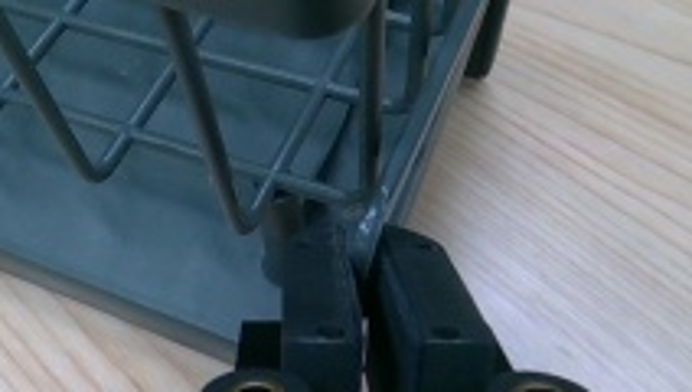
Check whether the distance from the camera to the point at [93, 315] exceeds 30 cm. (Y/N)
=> N
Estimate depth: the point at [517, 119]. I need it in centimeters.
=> 17.9 cm
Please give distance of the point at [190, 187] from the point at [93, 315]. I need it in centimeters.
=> 3.6 cm
